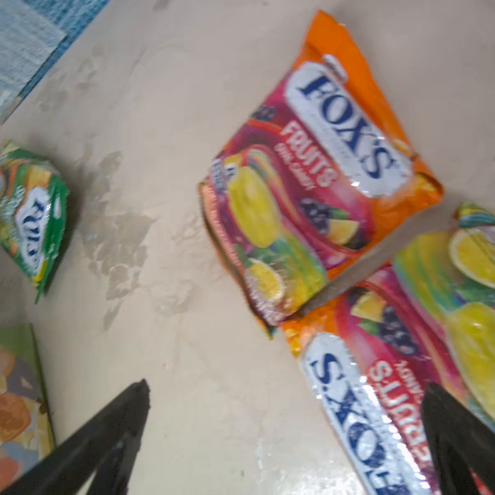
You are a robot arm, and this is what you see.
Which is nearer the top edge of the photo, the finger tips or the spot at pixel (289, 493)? the finger tips
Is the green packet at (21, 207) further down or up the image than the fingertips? up
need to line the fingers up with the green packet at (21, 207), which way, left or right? left
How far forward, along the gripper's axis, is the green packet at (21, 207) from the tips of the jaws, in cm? 22.4 cm
